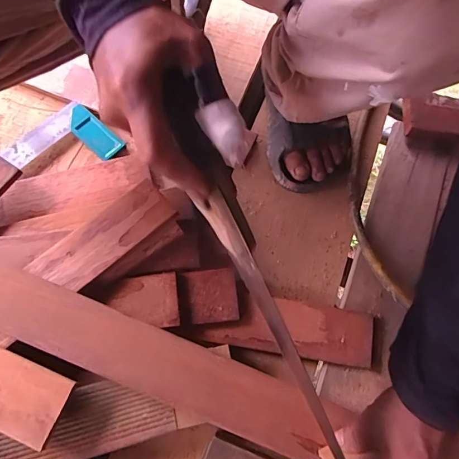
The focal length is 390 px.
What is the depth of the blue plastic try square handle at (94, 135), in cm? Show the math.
Opposite edges: (72, 109), (120, 153)
Actual span ≈ 9.7 cm
Apparent span = √((120 − 72)² + (153 − 109)²) = 65 px
Distance from the camera = focal length × actual span ÷ apparent span = 390 × 9.7 ÷ 65 = 58.2 cm
